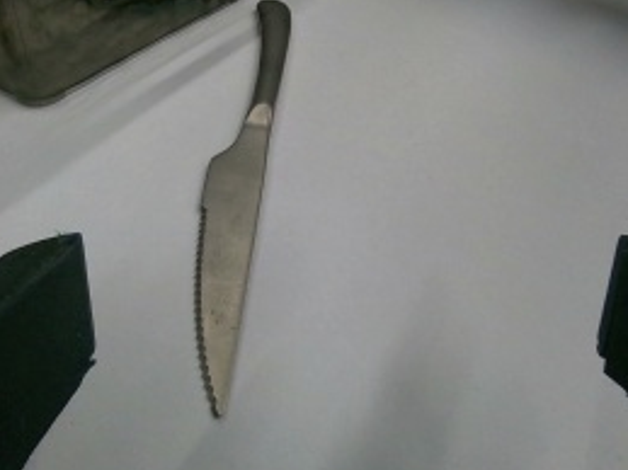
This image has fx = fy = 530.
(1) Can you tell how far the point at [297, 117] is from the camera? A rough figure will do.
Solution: 9 in
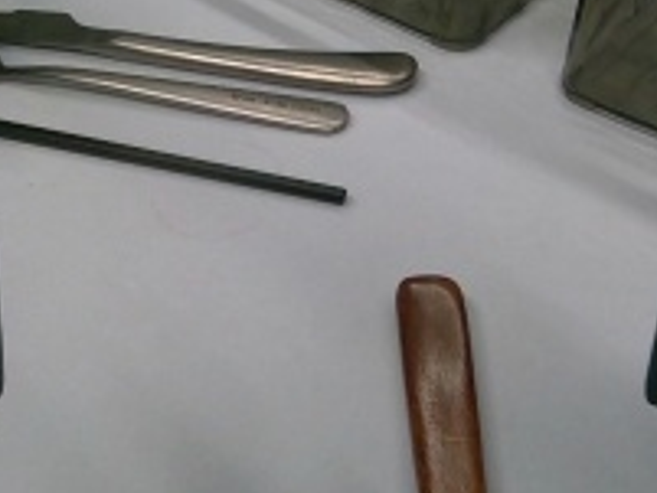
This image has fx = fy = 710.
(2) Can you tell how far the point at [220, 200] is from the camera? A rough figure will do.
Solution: 8 in
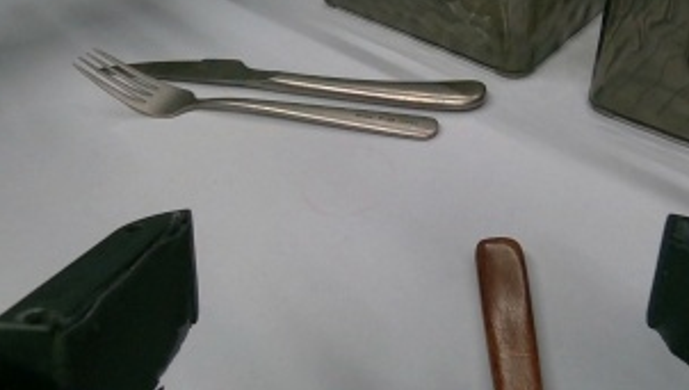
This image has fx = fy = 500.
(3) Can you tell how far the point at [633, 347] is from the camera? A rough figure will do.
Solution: 5 in
